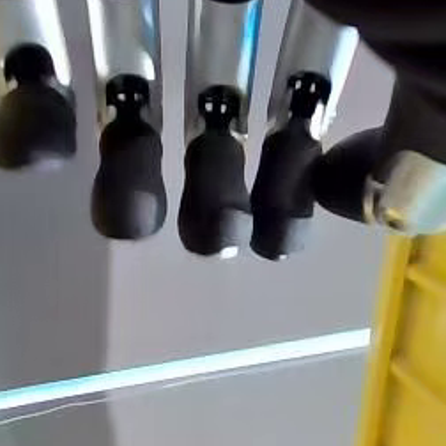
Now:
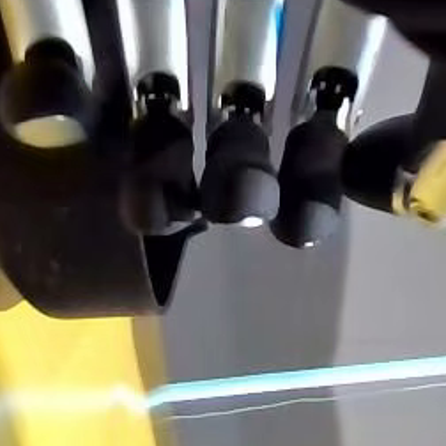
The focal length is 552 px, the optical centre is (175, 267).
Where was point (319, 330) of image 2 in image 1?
[89, 340]
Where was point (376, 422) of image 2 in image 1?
[142, 419]
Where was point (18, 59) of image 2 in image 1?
on the gripper
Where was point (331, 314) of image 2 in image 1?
[100, 325]
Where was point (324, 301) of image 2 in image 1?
[93, 314]
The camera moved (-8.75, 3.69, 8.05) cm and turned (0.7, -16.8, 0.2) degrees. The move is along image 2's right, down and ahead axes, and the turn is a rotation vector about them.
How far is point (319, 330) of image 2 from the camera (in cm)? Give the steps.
Same point in image 1: (89, 340)
Lens distortion: small
With the camera's turn undone = (89, 340) rotated by (-0.7, 16.8, -0.2) degrees = (252, 347)
Disparity in x = 252 - 319 = -67 px
Pixels from centre = 252 - 175 = 77 px
Depth = (focal length × move right - pixels from centre × move ahead) / disparity = (552 × (-8.75) - 77 × 8.05) / (-67) = (-4830 - 619.85) / (-67) = -5449.85 / (-67) = 81.3 cm
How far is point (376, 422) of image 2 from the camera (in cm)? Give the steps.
Same point in image 1: (142, 419)
Lens distortion: small
With the camera's turn undone = (142, 419) rotated by (-0.7, 16.8, -0.2) degrees = (307, 430)
Disparity in x = 307 - 376 = -69 px
Pixels from centre = 307 - 175 = 132 px
Depth = (focal length × move right - pixels from centre × move ahead) / disparity = (552 × (-8.75) - 132 × 8.05) / (-69) = (-4830 - 1062.6) / (-69) = -5892.6 / (-69) = 85.4 cm
